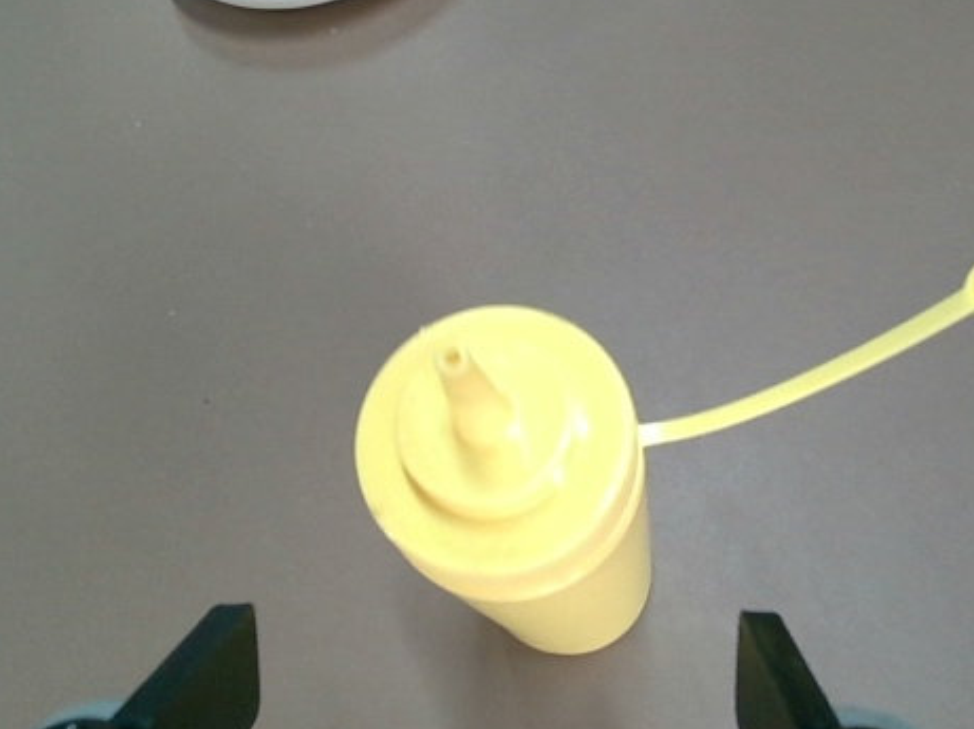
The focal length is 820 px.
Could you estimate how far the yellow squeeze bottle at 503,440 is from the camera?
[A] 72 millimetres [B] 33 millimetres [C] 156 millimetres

C

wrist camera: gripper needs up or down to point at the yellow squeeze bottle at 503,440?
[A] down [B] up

B

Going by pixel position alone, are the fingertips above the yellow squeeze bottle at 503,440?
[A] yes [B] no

B

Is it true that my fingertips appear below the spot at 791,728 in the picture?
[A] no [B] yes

A

